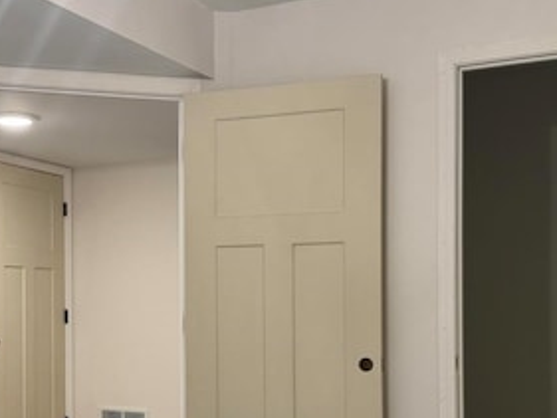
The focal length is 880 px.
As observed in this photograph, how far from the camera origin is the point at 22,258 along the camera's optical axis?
16.5ft

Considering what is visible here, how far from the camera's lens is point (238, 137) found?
329cm

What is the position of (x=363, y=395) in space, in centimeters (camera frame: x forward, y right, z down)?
(310, 30, 66)

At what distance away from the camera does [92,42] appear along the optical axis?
2977 mm

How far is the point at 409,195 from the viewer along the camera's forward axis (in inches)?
127

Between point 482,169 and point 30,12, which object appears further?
point 482,169

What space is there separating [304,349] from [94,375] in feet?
8.41

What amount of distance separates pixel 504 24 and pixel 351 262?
95 cm

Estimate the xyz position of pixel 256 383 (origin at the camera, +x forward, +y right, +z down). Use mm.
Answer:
(3212, -79, 642)

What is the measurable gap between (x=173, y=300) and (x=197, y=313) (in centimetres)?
200

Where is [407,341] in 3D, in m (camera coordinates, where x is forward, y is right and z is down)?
(3.17, 0.45, 0.47)

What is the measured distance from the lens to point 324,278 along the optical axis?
317 cm

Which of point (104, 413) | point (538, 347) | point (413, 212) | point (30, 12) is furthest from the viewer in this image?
point (104, 413)

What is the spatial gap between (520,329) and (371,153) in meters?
1.84

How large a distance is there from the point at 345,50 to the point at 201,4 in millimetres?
564

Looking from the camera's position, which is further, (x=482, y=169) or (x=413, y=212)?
(x=482, y=169)

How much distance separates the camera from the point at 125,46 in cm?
303

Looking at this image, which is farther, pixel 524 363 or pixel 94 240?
pixel 94 240

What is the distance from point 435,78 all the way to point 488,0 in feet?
0.98

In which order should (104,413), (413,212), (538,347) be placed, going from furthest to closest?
(104,413), (538,347), (413,212)

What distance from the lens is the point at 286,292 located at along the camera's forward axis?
3204 mm

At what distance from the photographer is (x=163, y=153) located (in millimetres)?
5075

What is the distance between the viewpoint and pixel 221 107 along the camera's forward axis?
332cm
